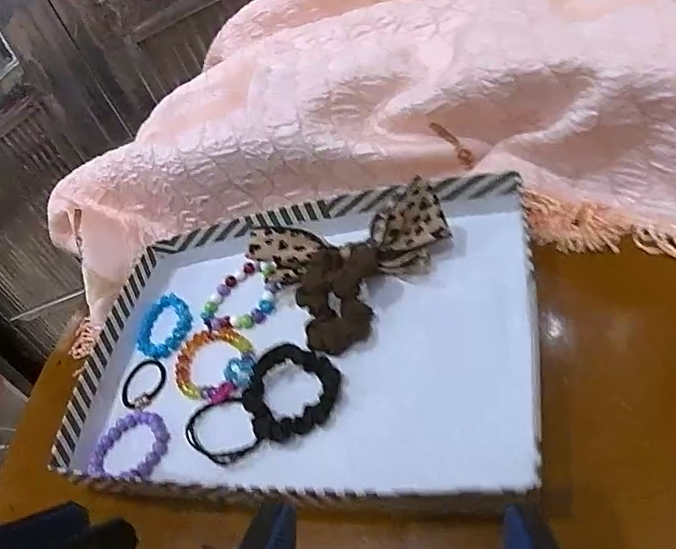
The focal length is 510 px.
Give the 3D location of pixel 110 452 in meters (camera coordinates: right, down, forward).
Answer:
(-0.177, 0.126, 0.345)

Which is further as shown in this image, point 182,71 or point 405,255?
point 182,71

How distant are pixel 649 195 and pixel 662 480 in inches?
7.97

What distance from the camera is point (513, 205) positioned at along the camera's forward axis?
352mm

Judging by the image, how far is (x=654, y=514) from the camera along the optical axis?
18.3 cm

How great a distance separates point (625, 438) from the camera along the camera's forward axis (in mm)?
216

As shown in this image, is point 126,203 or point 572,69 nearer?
point 572,69

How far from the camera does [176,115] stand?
1.484 feet

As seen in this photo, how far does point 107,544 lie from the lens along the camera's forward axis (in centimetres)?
16.2

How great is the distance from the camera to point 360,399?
0.291 metres

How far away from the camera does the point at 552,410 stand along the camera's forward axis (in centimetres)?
24.5

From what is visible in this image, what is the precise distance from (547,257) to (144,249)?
35.9cm

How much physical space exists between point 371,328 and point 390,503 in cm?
13.0

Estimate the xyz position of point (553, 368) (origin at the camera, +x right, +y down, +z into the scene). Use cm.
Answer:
(12.0, 5.0, 26.4)

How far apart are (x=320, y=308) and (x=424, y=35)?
11.02 inches

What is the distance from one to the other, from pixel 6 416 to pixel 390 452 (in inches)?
73.12

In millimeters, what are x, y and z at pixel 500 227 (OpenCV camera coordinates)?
(114, -36, 349)

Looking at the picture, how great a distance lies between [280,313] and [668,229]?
282 mm

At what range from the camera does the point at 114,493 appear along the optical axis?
31.9 centimetres

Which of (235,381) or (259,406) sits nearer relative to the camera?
(259,406)

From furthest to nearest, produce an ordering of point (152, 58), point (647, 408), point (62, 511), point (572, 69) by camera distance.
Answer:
1. point (152, 58)
2. point (572, 69)
3. point (647, 408)
4. point (62, 511)

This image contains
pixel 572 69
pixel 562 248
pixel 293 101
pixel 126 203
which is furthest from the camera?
pixel 126 203

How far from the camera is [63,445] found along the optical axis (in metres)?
0.328
